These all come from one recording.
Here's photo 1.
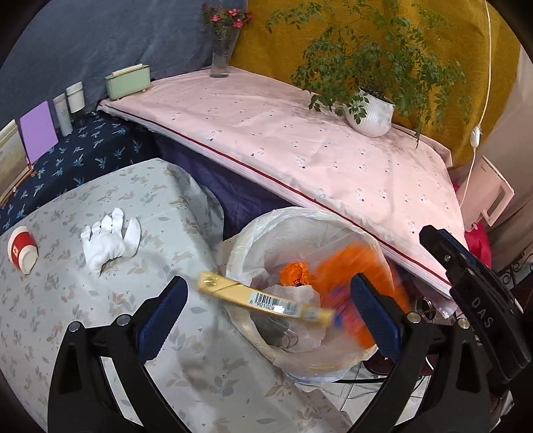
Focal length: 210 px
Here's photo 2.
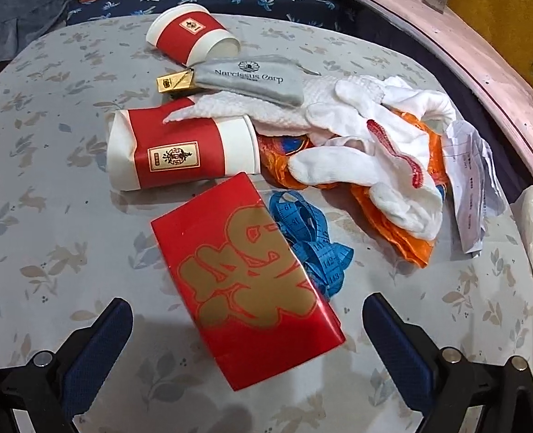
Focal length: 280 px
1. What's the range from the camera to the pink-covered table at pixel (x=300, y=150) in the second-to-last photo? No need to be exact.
427 millimeters
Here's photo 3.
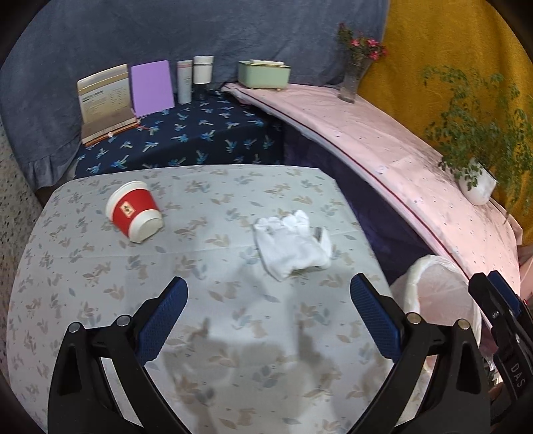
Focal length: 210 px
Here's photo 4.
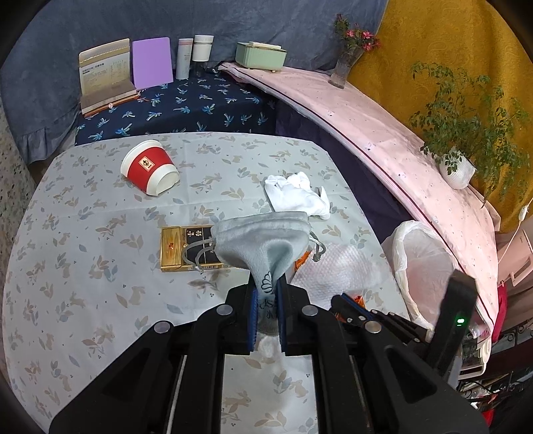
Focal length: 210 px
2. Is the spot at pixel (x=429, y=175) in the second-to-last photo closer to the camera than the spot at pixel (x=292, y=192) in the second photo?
nope
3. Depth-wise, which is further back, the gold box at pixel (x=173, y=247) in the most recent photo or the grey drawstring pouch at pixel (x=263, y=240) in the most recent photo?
the gold box
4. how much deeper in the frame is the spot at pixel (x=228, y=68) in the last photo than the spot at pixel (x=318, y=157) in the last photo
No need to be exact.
278 millimeters
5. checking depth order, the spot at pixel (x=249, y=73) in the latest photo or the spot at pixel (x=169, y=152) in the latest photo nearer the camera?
the spot at pixel (x=169, y=152) in the latest photo
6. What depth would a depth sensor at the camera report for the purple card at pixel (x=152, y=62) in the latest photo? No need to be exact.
528 millimeters
